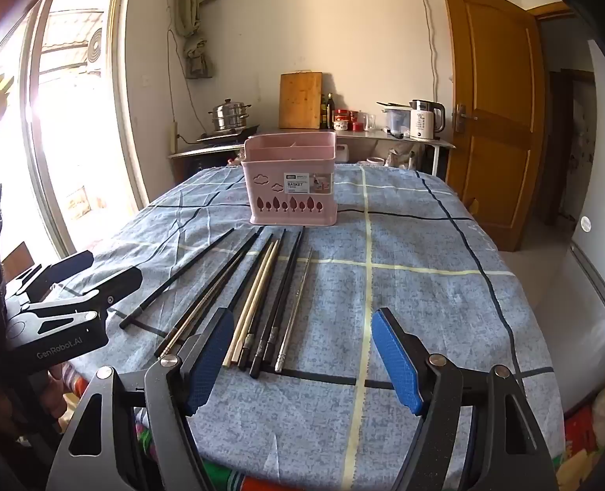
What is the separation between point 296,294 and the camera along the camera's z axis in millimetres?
262

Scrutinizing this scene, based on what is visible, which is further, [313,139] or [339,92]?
[339,92]

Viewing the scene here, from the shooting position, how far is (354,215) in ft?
1.351

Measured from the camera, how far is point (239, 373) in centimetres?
18.2

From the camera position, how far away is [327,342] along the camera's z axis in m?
0.206

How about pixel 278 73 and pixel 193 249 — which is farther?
pixel 278 73

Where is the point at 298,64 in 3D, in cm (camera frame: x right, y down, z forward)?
(-2.9, -132.5, 140.1)

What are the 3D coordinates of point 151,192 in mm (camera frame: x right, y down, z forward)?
(-1024, -368, 1384)

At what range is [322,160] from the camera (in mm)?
336

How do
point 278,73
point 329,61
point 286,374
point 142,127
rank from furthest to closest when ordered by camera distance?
point 278,73
point 329,61
point 142,127
point 286,374

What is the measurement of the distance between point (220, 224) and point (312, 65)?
161.8 cm

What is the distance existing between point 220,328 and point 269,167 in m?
0.304

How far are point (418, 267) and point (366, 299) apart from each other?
0.093m

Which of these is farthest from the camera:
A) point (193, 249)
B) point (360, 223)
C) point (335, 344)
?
point (360, 223)

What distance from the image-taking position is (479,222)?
137.3 centimetres

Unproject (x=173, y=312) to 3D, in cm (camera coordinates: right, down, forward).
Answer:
(-14.8, 7.7, 24.0)

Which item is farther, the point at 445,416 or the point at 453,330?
the point at 453,330

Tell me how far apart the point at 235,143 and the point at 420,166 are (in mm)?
1273

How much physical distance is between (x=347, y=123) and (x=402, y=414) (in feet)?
5.443

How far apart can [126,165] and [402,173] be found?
156.6 centimetres

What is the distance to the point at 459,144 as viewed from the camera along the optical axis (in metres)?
1.150

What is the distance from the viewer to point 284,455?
4.70 inches

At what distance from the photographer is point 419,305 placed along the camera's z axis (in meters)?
0.233
